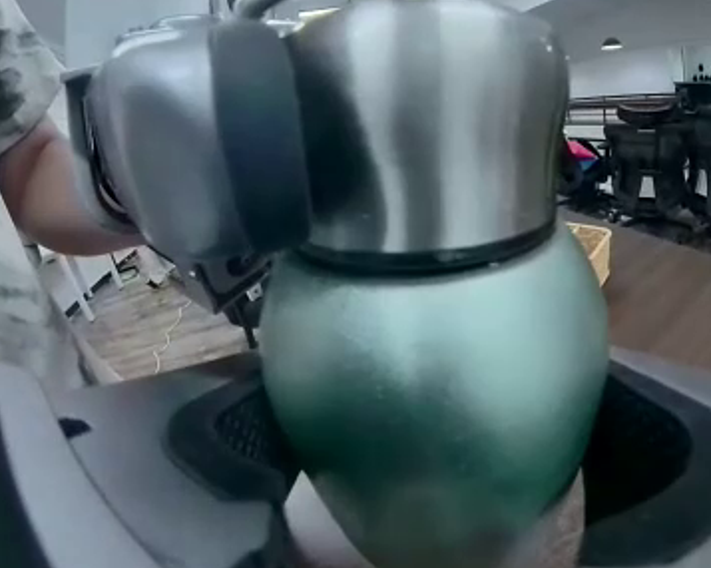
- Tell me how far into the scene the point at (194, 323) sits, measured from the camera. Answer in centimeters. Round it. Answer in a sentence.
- Looking through the camera, the point at (194, 323) is about 236 centimetres away.
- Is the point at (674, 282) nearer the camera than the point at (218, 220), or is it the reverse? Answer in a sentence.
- Weighing the point at (674, 282) against the point at (218, 220) for camera distance, the nearer is the point at (218, 220).
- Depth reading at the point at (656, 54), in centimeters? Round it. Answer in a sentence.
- The z-distance from the camera to the point at (656, 54) is 336 centimetres.
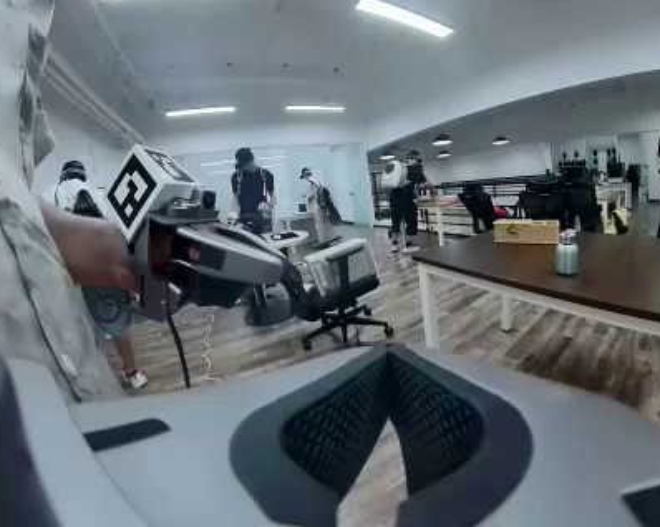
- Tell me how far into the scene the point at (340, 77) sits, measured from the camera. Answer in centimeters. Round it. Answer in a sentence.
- Looking through the camera, the point at (340, 77) is about 463 centimetres away.
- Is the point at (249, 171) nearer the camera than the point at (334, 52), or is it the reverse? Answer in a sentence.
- Weighing the point at (249, 171) against the point at (334, 52) for camera distance, the nearer is the point at (249, 171).
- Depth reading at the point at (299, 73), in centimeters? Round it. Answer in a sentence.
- The z-distance from the camera to the point at (299, 73) is 436 centimetres.
